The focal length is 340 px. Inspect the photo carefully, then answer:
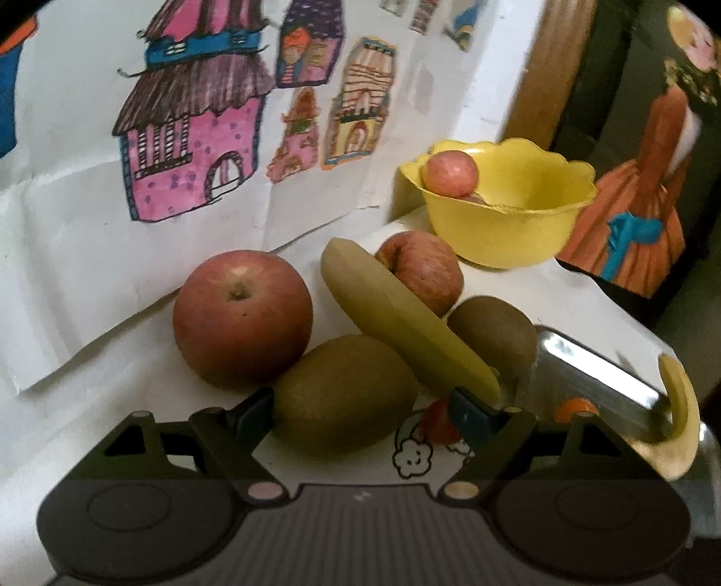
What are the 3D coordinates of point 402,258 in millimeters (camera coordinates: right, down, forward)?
(25, -35, 211)

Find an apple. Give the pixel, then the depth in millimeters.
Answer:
(241,325), 131 millimeters

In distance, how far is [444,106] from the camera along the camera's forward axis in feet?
1.155

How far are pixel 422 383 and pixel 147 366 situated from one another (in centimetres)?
14.6

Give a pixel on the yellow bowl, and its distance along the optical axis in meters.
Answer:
(509, 212), 0.254 meters

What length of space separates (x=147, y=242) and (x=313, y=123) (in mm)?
120

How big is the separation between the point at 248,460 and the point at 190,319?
0.263 ft

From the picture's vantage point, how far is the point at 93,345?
0.368 feet

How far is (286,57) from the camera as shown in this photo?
0.126 metres

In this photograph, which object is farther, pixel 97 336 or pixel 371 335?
pixel 371 335

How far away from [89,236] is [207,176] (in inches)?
2.40

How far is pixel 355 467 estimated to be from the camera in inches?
5.74

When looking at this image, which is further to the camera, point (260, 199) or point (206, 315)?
point (260, 199)

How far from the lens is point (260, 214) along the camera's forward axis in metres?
0.176

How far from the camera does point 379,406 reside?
134mm

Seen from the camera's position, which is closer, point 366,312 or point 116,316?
point 116,316

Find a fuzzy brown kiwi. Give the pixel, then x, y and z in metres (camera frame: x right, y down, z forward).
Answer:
(345,395), at (-0.007, 0.033, 0.131)

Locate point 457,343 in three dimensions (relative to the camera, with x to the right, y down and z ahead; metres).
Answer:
(0.050, 0.016, 0.171)

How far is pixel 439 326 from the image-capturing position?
169mm

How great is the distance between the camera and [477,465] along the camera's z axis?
0.069 meters
